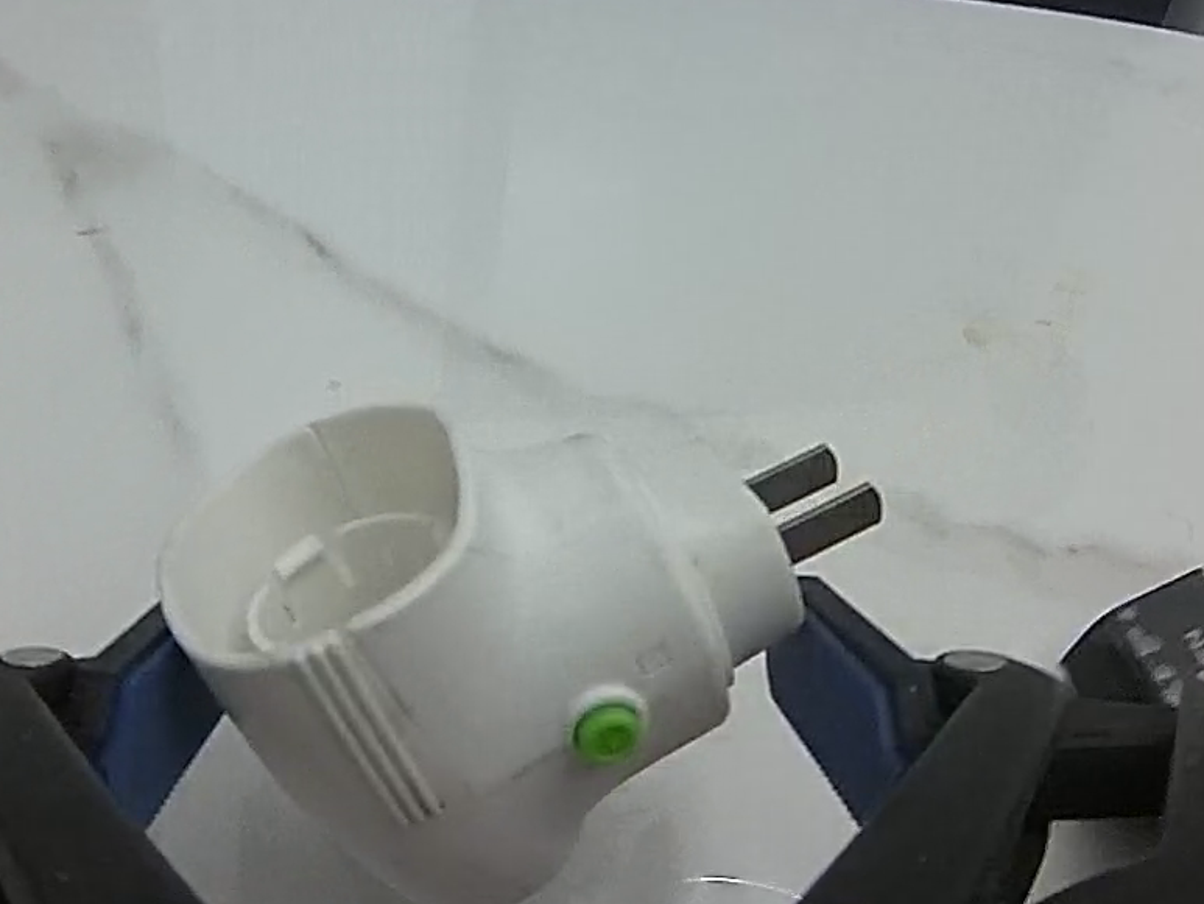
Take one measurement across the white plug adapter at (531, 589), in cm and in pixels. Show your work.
Physical size: about 5.3 cm
Edge pixels: (368, 409), (676, 748)
Size in pixels = sqrt((676 - 368)^2 + (748 - 409)^2) = 458 px
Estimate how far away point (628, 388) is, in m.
0.273
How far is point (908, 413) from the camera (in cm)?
27.6
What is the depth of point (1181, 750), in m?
0.078
